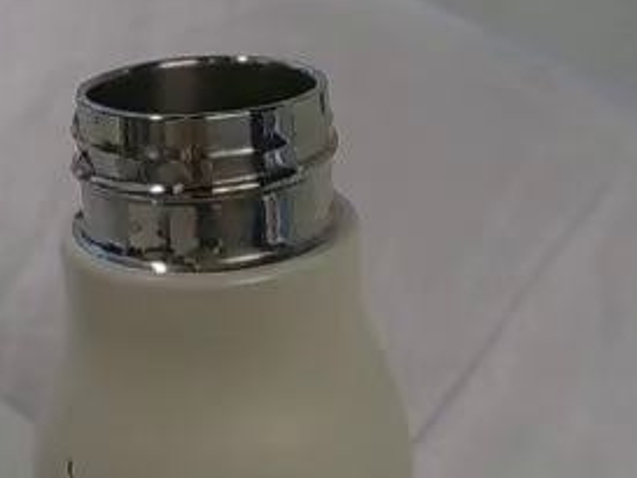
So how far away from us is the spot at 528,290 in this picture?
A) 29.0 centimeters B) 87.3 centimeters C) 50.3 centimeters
C) 50.3 centimeters
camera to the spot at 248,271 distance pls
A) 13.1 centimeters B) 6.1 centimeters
A) 13.1 centimeters
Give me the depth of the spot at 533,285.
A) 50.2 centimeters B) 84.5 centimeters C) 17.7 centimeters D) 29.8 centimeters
A) 50.2 centimeters
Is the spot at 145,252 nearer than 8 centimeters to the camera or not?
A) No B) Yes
A) No
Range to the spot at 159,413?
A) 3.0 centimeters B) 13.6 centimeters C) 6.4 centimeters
B) 13.6 centimeters
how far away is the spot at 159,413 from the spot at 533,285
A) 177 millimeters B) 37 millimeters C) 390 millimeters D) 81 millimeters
C) 390 millimeters
